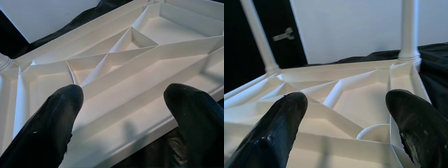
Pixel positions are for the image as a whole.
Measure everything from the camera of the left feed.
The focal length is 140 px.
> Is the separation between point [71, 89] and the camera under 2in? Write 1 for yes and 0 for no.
0
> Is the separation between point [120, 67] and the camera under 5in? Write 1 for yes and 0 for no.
0
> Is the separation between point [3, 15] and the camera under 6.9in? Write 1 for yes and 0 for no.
0
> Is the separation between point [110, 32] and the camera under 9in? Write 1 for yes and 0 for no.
0
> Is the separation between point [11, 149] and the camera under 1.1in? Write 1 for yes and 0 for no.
0
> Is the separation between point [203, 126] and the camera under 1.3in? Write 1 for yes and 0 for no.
0
